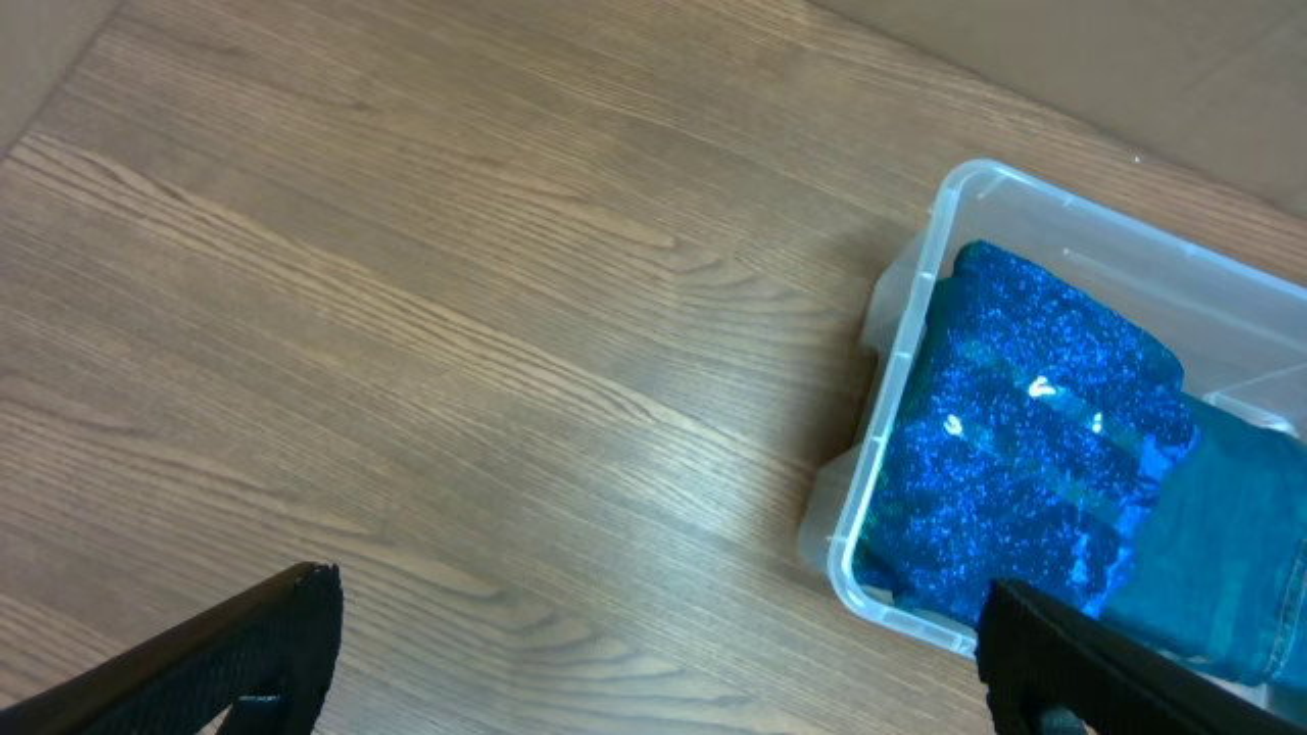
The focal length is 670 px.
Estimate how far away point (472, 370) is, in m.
0.475
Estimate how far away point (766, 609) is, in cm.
45.7
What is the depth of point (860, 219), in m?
0.530
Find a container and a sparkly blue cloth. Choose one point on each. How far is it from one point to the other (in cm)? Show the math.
Container: pixel (1222, 313), depth: about 42.8 cm
Sparkly blue cloth: pixel (1046, 429), depth: about 37.0 cm
Gap across the image: about 16.6 cm
Depth gap = 42.8 - 37.0 = 5.8 cm
Total distance = sqrt(gap across the image^2 + depth gap^2) = sqrt(16.6^2 + 5.8^2) = 17.6 cm
